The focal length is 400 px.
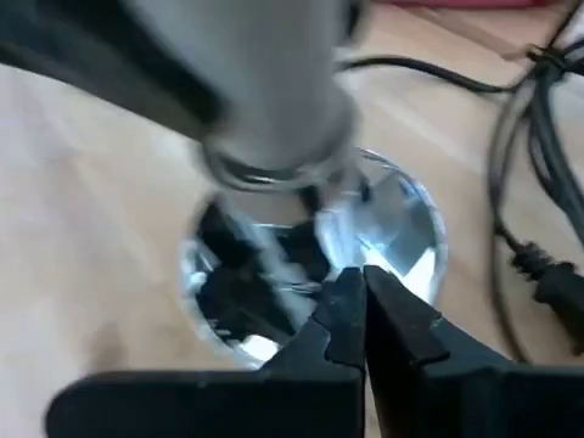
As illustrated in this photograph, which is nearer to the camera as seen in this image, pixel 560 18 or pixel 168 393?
pixel 168 393

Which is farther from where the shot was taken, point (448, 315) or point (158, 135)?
point (158, 135)

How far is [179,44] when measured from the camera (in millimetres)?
63

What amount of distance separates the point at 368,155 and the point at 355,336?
12.9cm

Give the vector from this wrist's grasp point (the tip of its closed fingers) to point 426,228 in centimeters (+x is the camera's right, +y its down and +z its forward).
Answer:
(3.2, -1.5, 4.6)

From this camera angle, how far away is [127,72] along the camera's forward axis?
7.3 centimetres

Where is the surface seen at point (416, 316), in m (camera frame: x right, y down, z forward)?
(0.023, 0.018, 0.072)

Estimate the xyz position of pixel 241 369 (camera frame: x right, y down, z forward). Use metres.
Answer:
(-0.017, 0.052, 0.141)

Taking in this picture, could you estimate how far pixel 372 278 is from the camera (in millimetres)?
94

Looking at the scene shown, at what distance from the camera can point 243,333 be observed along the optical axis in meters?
0.14

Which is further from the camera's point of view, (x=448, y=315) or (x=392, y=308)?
(x=448, y=315)

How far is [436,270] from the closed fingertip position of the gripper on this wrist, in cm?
5.0

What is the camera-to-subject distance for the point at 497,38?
21.3 cm

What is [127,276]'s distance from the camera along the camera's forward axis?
0.17m

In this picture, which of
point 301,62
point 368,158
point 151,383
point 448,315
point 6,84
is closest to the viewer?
point 151,383

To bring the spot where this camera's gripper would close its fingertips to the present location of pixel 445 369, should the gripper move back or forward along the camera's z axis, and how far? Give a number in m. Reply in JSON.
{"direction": "back", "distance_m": 0.053}

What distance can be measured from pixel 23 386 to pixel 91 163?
10.7cm

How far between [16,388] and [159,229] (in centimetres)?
7.6

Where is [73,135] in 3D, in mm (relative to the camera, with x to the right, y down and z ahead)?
(-118, -45, 227)

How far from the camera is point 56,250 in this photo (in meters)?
0.19

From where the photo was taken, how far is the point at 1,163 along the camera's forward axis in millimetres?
224

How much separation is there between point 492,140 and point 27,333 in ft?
0.69

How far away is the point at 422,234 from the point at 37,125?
0.22 metres

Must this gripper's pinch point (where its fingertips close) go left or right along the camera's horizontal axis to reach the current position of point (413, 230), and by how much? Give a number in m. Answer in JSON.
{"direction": "right", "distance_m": 0.027}

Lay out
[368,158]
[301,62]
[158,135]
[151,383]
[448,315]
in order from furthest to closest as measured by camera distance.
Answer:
[158,135] → [368,158] → [448,315] → [301,62] → [151,383]

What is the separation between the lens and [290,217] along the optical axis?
11.3 centimetres

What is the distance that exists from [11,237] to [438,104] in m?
0.21
